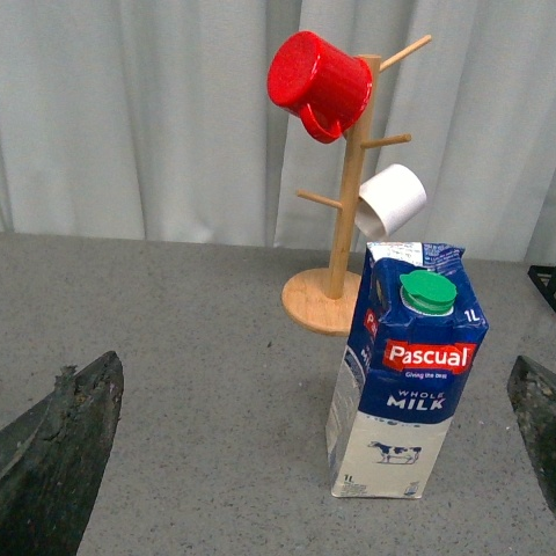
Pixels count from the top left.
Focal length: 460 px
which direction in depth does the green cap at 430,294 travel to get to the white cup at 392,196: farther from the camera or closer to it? farther
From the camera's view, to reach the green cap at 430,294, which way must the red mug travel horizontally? right
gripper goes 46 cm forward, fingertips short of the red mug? no
